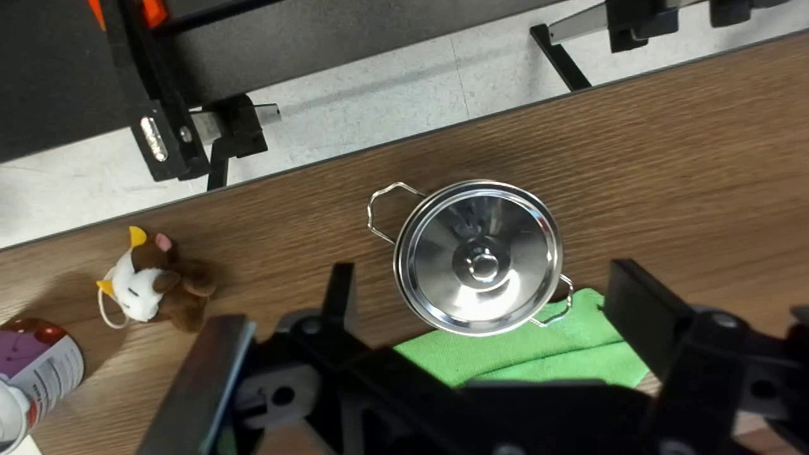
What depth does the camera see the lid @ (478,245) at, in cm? 26.8
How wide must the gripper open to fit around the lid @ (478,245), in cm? 9.5
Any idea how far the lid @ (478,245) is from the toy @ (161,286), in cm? 19.0
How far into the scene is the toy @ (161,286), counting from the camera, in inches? 10.9
